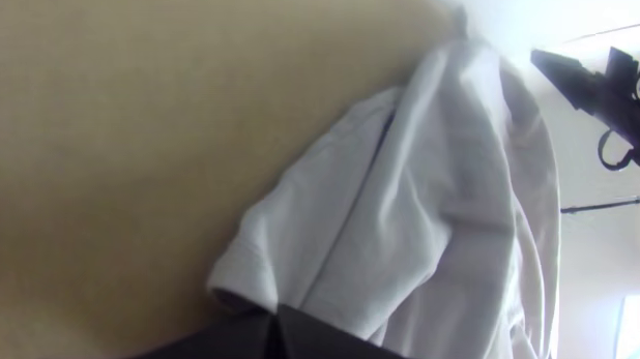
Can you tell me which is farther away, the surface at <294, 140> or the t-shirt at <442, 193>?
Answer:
Looking at the surface at <294, 140> and the t-shirt at <442, 193>, the one further back is the t-shirt at <442, 193>.
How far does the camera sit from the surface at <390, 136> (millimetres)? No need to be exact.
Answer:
The surface at <390, 136> lies at roughly 184mm from the camera.
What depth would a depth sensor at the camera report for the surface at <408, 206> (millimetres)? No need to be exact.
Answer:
Judging by eye, the surface at <408, 206> is 179mm from the camera.
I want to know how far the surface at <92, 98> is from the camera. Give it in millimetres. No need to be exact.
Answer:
The depth at the surface at <92, 98> is 96mm.
